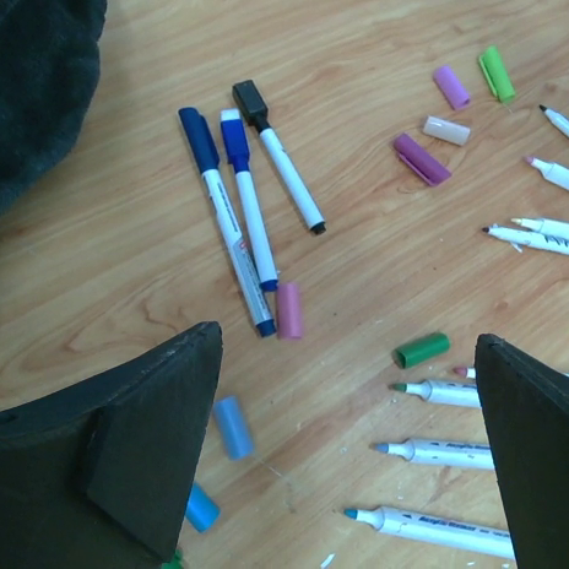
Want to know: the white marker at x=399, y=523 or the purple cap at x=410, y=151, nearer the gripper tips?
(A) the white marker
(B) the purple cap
A
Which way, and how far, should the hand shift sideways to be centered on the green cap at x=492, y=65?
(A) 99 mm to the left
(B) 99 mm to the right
B
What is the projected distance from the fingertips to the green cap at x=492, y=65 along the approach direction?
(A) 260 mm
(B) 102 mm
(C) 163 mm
A
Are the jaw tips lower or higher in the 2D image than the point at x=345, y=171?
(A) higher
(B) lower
B
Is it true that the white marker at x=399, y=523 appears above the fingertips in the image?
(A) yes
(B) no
B
